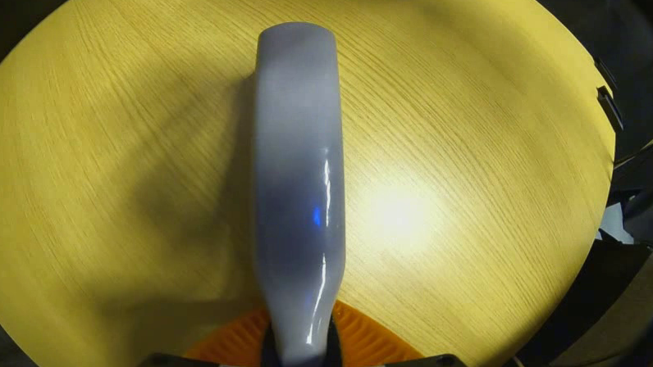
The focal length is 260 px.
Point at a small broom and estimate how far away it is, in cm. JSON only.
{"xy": [298, 195], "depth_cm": 9.6}
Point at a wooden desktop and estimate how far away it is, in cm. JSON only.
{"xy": [107, 129], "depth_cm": 14.6}
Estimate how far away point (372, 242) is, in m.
0.156
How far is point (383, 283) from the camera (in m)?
0.156
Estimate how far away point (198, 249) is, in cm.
14.9
